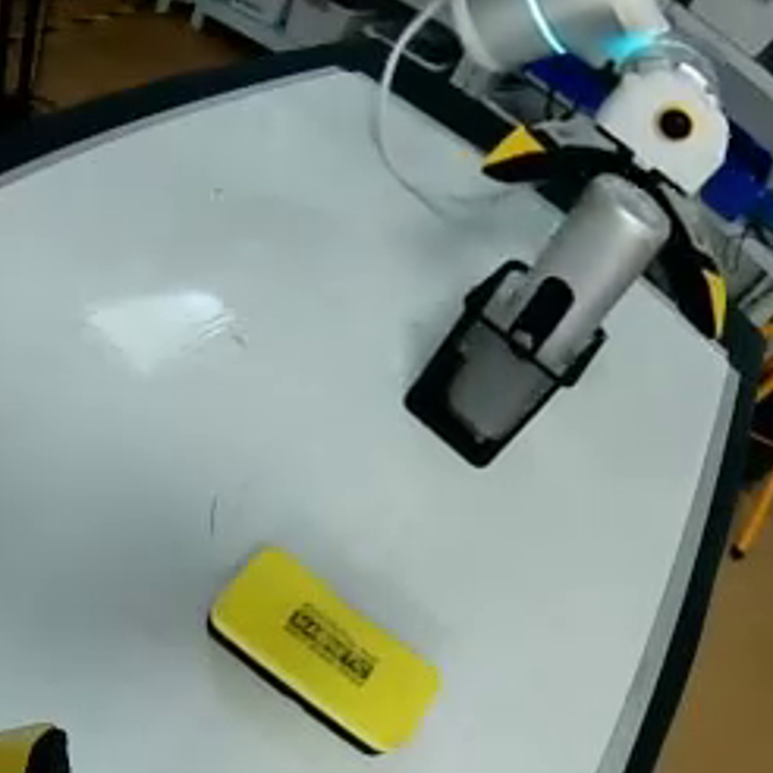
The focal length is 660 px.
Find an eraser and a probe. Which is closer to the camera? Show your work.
Eraser: at (328, 648), depth ≈ 29.3 cm
Probe: at (520, 340), depth ≈ 37.5 cm
Depths: 29.3 < 37.5
Closer to the camera: eraser
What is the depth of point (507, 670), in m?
0.36
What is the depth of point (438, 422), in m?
0.43
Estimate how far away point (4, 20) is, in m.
1.29
